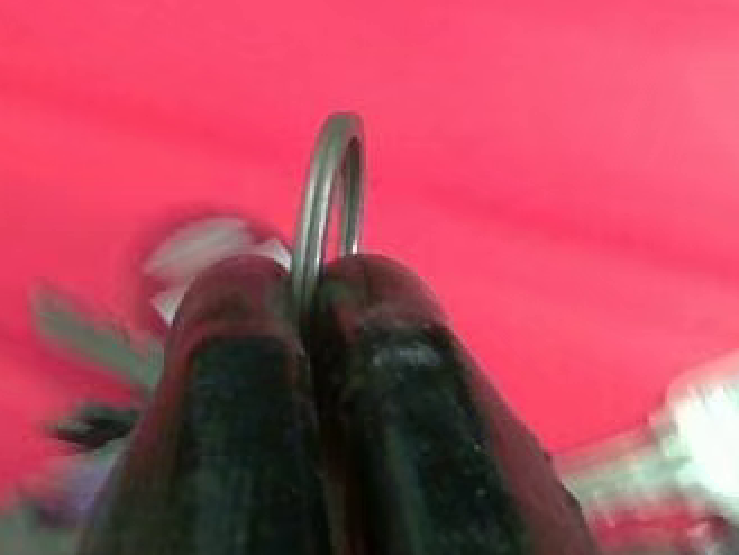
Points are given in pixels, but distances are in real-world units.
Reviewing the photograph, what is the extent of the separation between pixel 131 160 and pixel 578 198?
82mm

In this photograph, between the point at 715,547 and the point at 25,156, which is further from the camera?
the point at 25,156

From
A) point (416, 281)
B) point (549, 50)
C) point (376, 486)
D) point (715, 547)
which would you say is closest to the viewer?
point (376, 486)

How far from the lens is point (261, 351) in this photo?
0.067 m

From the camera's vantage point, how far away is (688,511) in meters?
0.130

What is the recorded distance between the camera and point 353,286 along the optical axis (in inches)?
3.67

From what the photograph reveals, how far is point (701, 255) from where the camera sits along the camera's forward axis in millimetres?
141

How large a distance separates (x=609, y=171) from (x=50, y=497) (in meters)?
0.103

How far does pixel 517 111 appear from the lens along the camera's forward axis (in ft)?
0.511

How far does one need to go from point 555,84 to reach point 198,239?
0.221 ft

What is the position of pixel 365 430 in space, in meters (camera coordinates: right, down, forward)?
(-0.001, 0.011, 0.064)

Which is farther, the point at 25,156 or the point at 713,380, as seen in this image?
the point at 25,156

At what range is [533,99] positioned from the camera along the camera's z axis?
6.13 inches

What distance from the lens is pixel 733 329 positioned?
137 millimetres

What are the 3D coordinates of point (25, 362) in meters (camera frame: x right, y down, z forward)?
(-0.063, 0.016, 0.159)

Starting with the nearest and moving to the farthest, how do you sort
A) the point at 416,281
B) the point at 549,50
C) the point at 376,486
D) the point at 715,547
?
the point at 376,486, the point at 416,281, the point at 715,547, the point at 549,50

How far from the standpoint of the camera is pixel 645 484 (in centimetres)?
13.2

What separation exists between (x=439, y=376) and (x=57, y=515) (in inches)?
3.64

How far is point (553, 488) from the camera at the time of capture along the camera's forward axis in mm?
65

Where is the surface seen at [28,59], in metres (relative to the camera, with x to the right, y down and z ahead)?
(-0.072, -0.046, 0.183)

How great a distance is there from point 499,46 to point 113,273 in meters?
0.080

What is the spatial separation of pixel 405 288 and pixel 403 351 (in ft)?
0.090
